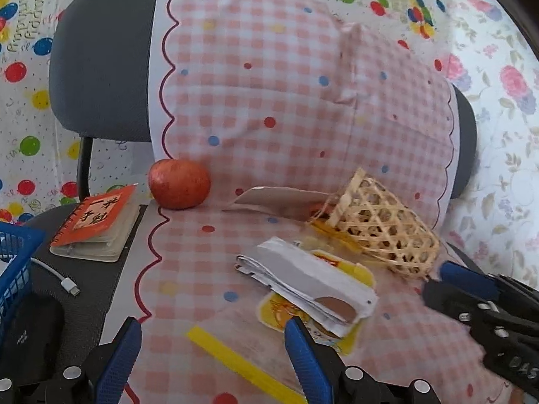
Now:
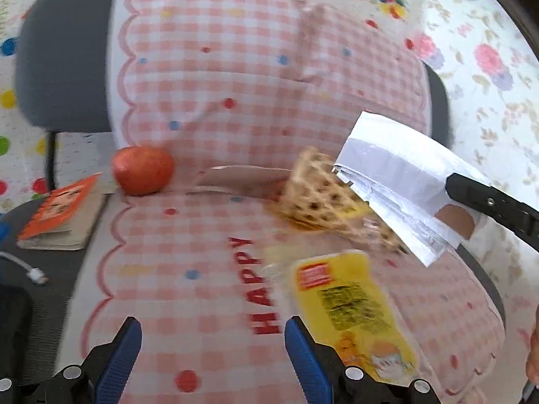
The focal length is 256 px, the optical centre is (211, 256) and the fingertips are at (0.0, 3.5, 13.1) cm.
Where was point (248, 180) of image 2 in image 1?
[285, 201]
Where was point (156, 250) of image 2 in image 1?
[192, 268]
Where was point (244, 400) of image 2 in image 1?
out of view
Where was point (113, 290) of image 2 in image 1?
[149, 307]
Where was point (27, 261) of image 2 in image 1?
[59, 270]
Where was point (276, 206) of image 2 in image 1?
[312, 229]
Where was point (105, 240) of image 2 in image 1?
[140, 254]
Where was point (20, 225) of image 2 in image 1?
[53, 232]
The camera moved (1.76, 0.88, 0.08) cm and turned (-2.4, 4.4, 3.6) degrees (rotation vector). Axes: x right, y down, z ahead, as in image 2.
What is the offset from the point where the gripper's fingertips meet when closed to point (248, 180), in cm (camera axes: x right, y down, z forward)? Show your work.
In image 1: (285, 201)
Lens distortion: too large to triangulate
Estimated depth: about 31.1 cm
Right of the camera: about 4.7 cm
Down from the camera: about -9.7 cm
Offset = (right, down, depth) - fingertips = (4.7, -9.7, 31.1) - (0.0, 3.5, 13.1) = (4.7, -13.2, 18.0) cm
Is that point where the fingertips would close? no
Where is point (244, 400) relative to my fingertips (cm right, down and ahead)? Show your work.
In image 1: out of view, so can't triangulate
Estimated depth: about 13.6 cm
Right of the camera: about 2.0 cm
Down from the camera: about 8.6 cm
Offset = (right, down, depth) - fingertips = (2.0, 8.6, 13.6) - (0.0, 3.5, 13.1) = (2.0, 5.1, 0.5) cm
Is that point where the fingertips would close? no
